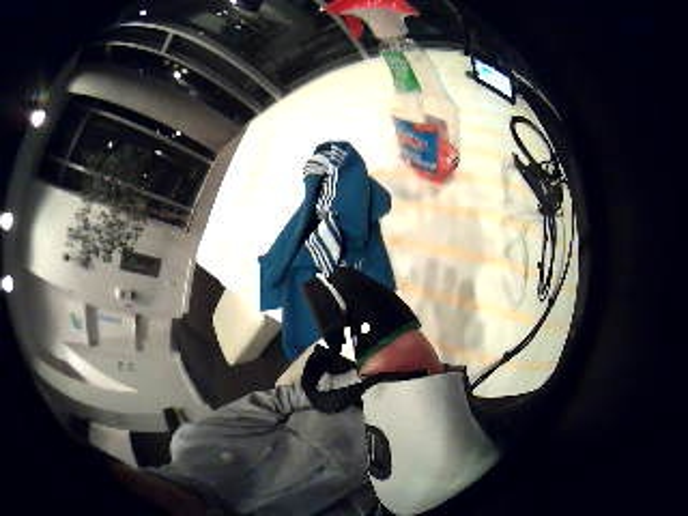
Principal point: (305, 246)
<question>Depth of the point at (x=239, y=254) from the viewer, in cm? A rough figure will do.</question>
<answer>52 centimetres</answer>
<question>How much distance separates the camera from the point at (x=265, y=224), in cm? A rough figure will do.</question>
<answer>47 centimetres</answer>
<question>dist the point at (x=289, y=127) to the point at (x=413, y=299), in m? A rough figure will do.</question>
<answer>0.66 metres</answer>
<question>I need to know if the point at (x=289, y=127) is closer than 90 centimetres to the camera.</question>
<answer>Yes</answer>
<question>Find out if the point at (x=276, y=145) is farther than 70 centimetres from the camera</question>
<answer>No</answer>
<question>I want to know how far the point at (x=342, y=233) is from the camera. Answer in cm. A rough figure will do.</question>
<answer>27 centimetres</answer>
